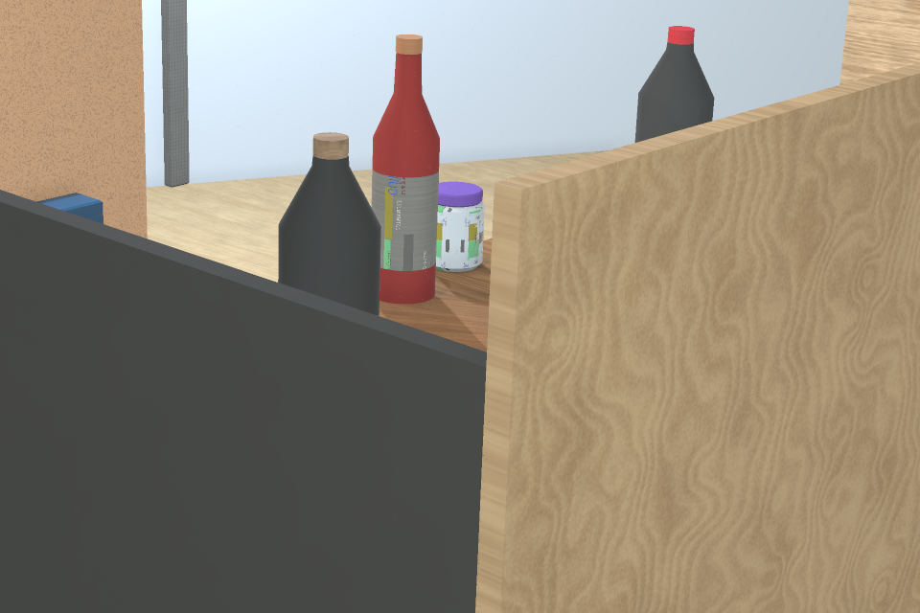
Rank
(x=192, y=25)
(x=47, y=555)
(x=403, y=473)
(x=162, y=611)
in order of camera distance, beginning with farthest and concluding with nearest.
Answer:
(x=192, y=25) > (x=47, y=555) > (x=162, y=611) > (x=403, y=473)

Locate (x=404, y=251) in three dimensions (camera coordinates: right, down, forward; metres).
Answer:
(-0.062, -0.062, 2.002)

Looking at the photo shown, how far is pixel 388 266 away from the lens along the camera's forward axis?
2.011 metres

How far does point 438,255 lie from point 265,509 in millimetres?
943

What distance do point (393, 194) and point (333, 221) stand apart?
0.509 meters

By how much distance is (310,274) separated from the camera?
58.48 inches

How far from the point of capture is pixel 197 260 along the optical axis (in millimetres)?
1235

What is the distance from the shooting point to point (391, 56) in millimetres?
4885

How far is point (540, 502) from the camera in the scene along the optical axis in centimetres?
110.5

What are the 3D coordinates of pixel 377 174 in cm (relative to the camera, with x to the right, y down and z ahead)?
(-9.3, -14.8, 198.9)

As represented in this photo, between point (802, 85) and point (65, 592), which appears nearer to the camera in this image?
point (65, 592)

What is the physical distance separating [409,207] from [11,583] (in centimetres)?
69.5

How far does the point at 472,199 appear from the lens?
2.124 m

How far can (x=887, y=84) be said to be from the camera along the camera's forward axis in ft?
4.374

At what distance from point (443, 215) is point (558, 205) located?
108.6cm

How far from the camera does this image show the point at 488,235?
4.415 metres

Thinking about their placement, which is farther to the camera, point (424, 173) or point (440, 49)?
point (440, 49)
